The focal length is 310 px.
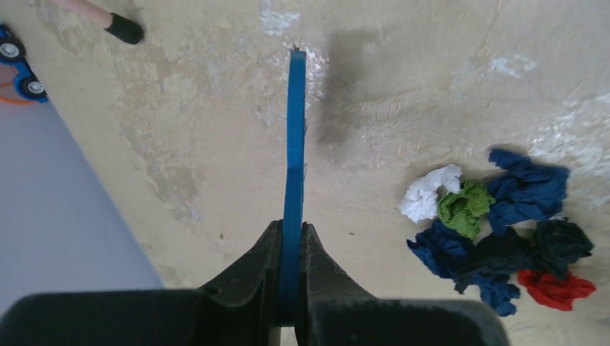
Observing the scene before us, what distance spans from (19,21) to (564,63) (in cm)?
51.4

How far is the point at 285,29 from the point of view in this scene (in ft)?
0.751

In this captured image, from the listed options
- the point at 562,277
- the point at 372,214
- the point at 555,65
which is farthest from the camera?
the point at 372,214

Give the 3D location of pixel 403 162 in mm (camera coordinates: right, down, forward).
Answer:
(73, -10, 240)

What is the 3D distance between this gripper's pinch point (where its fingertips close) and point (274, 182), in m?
0.158

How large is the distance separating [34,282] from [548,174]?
57.3 cm

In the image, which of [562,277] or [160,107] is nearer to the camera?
[562,277]

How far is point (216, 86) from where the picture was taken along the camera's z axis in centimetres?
27.8

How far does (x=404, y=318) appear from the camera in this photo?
0.032 m

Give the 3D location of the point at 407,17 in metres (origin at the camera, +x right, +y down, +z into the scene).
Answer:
(0.062, -0.100, 0.194)

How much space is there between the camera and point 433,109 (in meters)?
0.213

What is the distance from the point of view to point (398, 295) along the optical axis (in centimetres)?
30.6

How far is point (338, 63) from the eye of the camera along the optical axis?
0.225m

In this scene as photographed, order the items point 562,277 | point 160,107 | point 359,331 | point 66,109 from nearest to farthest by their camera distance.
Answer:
point 359,331 → point 562,277 → point 160,107 → point 66,109

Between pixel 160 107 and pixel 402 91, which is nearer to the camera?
pixel 402 91

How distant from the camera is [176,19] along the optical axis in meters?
0.262

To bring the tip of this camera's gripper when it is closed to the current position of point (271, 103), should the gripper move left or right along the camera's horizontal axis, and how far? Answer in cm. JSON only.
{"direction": "left", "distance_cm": 2.5}

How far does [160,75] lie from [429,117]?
0.822 ft

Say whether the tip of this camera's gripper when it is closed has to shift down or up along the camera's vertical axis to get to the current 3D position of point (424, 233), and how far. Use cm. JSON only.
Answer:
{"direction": "down", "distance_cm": 2.1}

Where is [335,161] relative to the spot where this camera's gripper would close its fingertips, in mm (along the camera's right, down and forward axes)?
(30, -37, 116)

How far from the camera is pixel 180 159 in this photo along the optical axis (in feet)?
1.125

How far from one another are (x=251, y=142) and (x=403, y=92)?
0.475 feet

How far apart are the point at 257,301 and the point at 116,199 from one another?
1.519ft

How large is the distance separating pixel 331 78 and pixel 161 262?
397 millimetres

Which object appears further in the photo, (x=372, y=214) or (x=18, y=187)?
(x=18, y=187)

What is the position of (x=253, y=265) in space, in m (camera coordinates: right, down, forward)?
(-0.016, 0.026, 0.090)

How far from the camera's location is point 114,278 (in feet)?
1.596
